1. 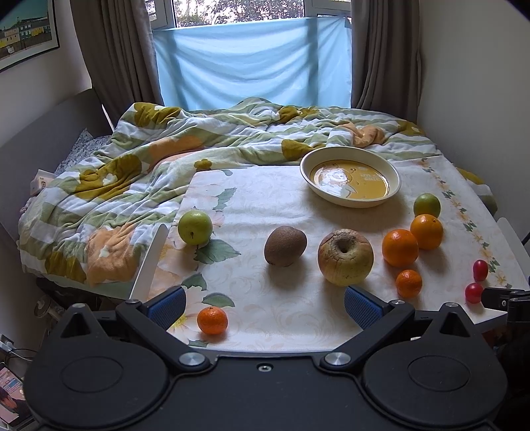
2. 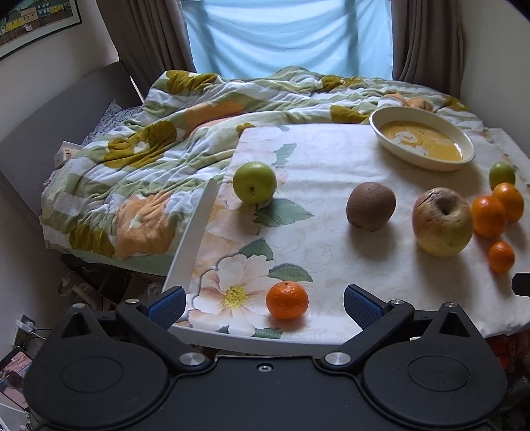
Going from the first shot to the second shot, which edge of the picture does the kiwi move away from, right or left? Left.
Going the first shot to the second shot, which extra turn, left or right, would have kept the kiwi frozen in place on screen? Right.
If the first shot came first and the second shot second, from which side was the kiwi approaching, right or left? Left.
